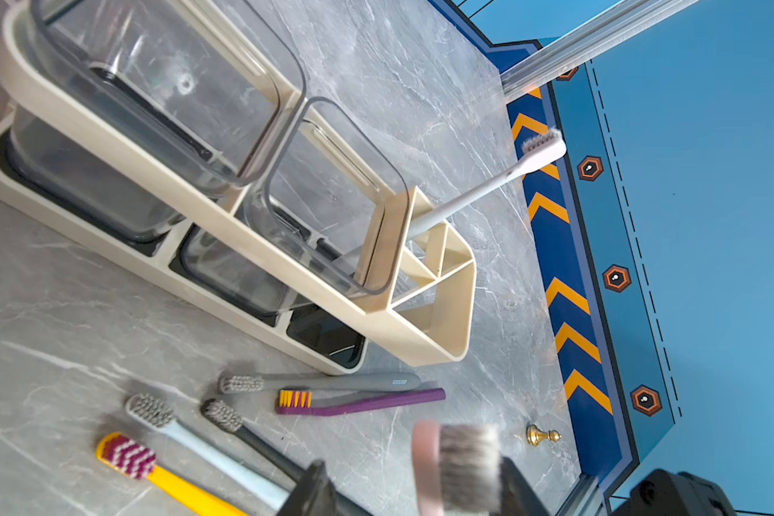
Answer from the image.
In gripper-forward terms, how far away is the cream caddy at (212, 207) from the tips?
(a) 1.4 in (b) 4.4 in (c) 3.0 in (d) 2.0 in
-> c
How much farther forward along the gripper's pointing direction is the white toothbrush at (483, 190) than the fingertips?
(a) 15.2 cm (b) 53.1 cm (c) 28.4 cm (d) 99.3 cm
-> a
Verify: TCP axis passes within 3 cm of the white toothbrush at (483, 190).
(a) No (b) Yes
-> a
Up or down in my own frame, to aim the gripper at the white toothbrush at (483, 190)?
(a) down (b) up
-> b
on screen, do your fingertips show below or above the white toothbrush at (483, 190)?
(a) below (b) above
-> a
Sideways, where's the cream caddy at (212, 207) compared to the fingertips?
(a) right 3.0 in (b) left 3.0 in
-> b
